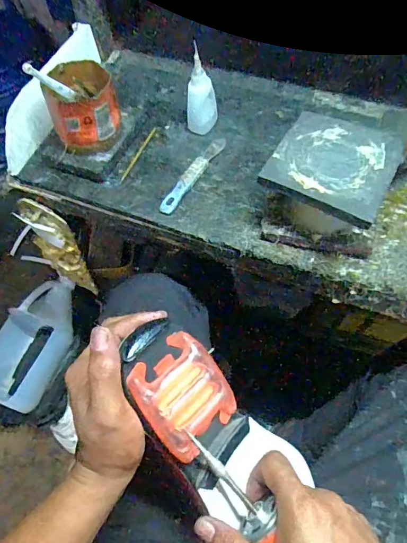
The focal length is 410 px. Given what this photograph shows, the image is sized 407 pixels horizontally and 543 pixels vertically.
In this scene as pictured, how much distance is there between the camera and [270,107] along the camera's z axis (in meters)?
0.55

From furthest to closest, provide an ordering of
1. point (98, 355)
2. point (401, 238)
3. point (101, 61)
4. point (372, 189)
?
point (101, 61), point (401, 238), point (372, 189), point (98, 355)

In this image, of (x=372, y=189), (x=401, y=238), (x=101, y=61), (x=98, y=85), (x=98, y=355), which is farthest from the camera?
(x=101, y=61)

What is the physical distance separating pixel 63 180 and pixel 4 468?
2.493ft

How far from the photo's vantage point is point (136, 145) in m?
0.53

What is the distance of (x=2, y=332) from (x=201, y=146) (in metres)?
0.62

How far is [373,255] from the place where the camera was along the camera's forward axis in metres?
0.43

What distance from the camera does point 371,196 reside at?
0.38m

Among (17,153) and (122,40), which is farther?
(122,40)

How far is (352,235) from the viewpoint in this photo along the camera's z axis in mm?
431

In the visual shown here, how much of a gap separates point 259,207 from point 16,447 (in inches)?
33.06

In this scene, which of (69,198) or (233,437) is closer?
(233,437)

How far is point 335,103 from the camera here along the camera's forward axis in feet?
1.83

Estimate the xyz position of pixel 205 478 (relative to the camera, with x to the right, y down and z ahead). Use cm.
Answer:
(0.2, 15.9, 31.3)

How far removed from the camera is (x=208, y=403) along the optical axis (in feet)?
1.07

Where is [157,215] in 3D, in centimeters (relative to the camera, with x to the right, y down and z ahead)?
(-5.4, -6.5, 47.4)

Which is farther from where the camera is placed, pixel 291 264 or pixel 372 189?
pixel 291 264

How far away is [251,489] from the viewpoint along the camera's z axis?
1.038 ft

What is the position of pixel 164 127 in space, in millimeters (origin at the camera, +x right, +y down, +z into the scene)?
(-53, -196, 555)

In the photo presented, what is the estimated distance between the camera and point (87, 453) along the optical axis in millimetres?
297

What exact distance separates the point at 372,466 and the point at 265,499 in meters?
0.17

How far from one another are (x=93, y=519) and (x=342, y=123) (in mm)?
434

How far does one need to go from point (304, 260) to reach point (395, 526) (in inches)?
10.29
